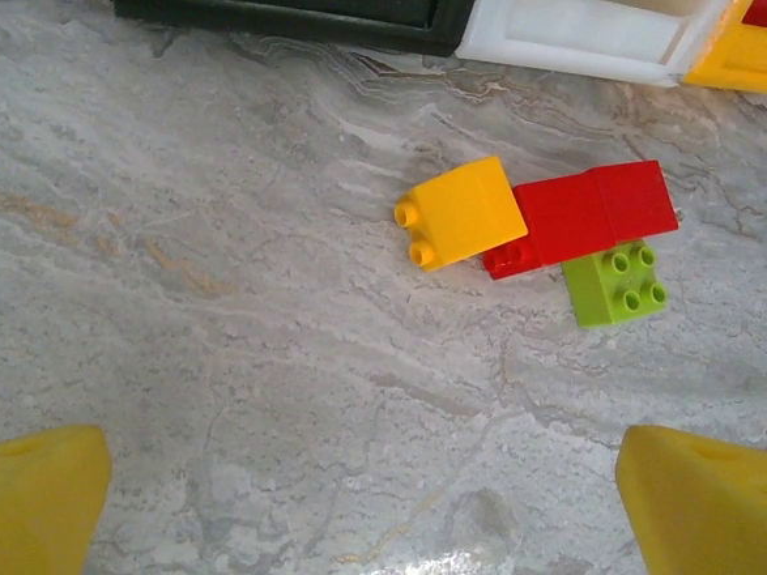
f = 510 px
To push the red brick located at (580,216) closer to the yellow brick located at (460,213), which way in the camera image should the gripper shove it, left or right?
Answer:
left
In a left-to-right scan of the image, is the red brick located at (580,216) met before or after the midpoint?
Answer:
after
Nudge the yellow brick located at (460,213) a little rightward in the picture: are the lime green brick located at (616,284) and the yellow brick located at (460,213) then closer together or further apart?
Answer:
closer together
